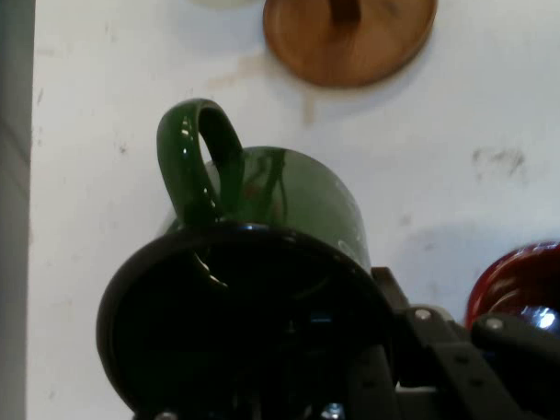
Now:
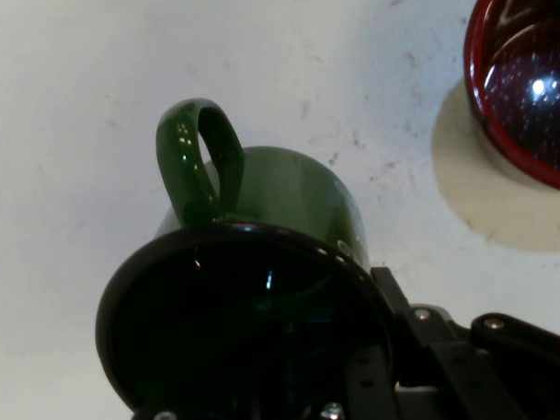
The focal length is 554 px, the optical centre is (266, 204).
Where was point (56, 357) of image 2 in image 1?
out of view
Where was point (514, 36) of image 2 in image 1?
[512, 292]
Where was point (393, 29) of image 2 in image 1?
[425, 262]
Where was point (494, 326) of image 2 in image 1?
on the gripper
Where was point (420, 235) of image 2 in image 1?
out of view
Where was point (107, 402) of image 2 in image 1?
out of view
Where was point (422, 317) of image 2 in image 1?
on the gripper
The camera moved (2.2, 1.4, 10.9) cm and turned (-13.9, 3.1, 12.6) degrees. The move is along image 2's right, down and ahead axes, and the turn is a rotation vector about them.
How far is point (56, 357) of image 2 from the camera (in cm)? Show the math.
Match in image 1: out of view, so can't triangulate
Depth by eye: about 37.1 cm
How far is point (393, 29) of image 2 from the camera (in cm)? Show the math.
Match in image 1: (425, 262)
Lens distortion: small
With the camera's turn undone = (425, 262) rotated by (13.9, -3.1, -12.6) degrees = (389, 95)
Parallax in y = 95 - 29 = 66 px
Pixels from centre = 95 - 204 = -109 px
Depth = (focal length * move down - pixels from centre * move ahead) / parallax = (554 * 1.4 - (-109) * 10.9) / 66 = (775.6 - (-1188.1)) / 66 = 1963.7 / 66 = 29.8 cm
